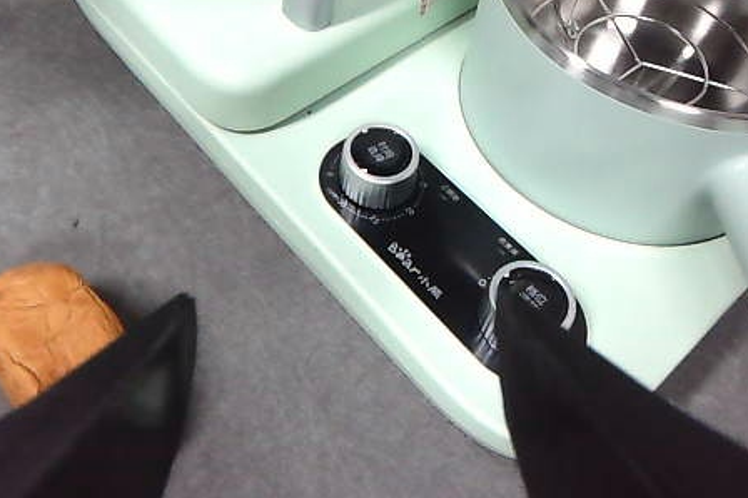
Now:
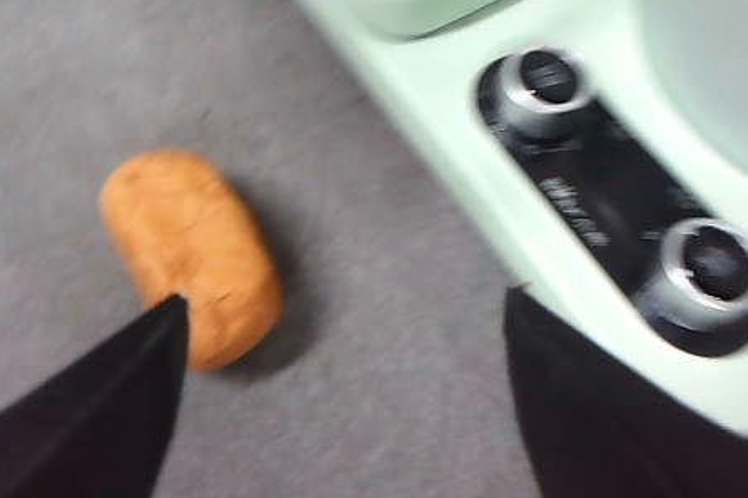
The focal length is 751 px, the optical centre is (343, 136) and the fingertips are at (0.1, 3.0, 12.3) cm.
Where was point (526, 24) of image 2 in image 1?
[365, 107]
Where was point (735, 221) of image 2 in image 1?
[548, 260]
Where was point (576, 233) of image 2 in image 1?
[419, 289]
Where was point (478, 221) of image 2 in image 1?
[335, 291]
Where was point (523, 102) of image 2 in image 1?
[364, 177]
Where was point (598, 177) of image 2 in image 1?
[434, 237]
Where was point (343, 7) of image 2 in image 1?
[199, 108]
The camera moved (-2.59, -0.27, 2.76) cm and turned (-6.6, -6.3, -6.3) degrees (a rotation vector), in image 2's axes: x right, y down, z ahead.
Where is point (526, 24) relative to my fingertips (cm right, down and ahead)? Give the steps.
Match in image 1: (365, 107)
Lens distortion: small
Without the rotation = (365, 107) rotated by (6.6, 6.3, 6.3) degrees = (457, 26)
Shift in x = 457 - 526 = -69 px
Pixels from centre = 457 - 343 = 114 px
Depth = (focal length · move right - pixels from centre · move ahead) / shift = (751 · (-2.59) - 114 · 2.76) / (-69) = (-1945.09 - 314.64) / (-69) = -2259.73 / (-69) = 32.7 cm
Right of the camera = (x - centre x) · depth / focal length = (526 - 343) · 32.7 / 751 = 8.0 cm
Down from the camera = (y - centre y) · depth / focal length = (24 - 136) · 32.7 / 751 = -4.9 cm
From the fingertips = (right, down, depth) - fingertips = (8.0, -4.9, 32.7) - (0.1, 3.0, 12.3) = (7.9, -7.9, 20.4) cm
Between the fingers? no
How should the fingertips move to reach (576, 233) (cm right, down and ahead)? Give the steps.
Match in image 1: (419, 289)
Lens distortion: small
Without the rotation = (419, 289) rotated by (6.6, 6.3, 6.3) degrees = (489, 214)
Shift in x = 489 - 576 = -87 px
Pixels from centre = 489 - 343 = 146 px
Depth = (focal length · move right - pixels from centre · move ahead) / shift = (751 · (-2.59) - 146 · 2.76) / (-87) = (-1945.09 - 402.96) / (-87) = -2348.05 / (-87) = 27.0 cm
Right of the camera = (x - centre x) · depth / focal length = (576 - 343) · 27.0 / 751 = 8.4 cm
Down from the camera = (y - centre y) · depth / focal length = (233 - 136) · 27.0 / 751 = 3.5 cm
From the fingertips = (right, down, depth) - fingertips = (8.4, 3.5, 27.0) - (0.1, 3.0, 12.3) = (8.3, 0.5, 14.7) cm
Between the fingers? no
